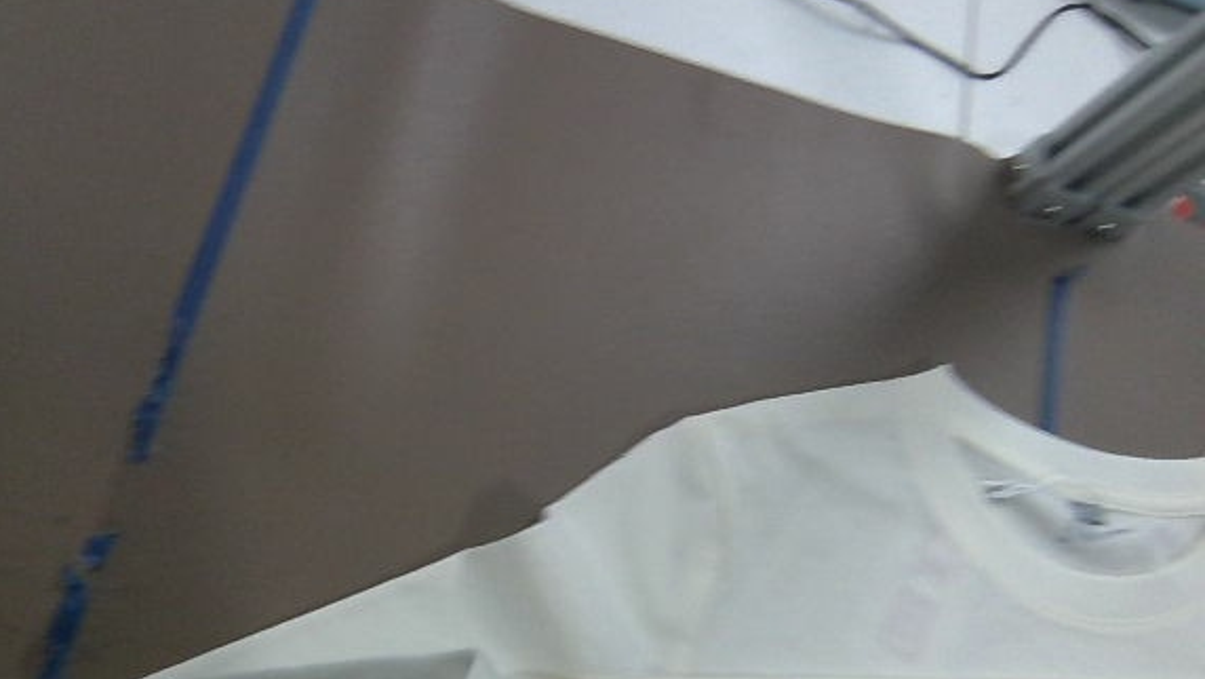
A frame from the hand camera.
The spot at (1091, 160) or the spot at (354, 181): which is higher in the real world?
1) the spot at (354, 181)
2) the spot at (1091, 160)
2) the spot at (1091, 160)
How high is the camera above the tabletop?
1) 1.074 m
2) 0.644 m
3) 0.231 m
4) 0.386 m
4) 0.386 m
